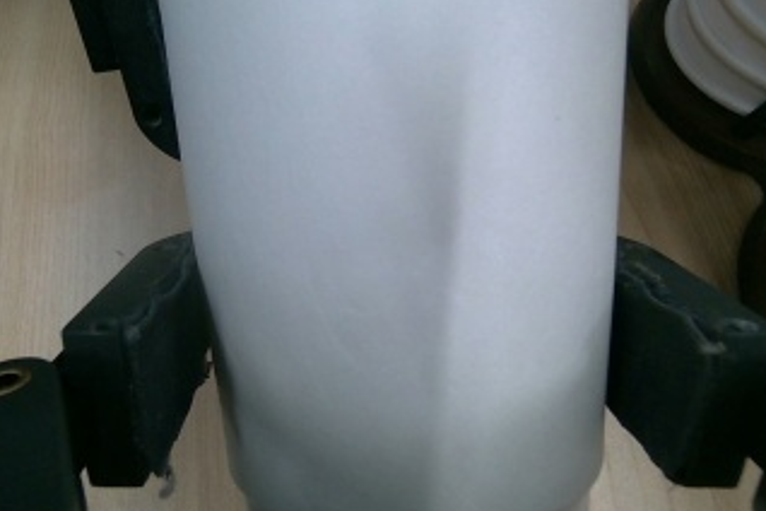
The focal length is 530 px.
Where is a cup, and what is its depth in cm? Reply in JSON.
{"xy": [393, 189], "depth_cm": 6.0}
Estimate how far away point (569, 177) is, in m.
0.064
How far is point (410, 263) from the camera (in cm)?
6.2
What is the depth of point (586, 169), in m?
0.066
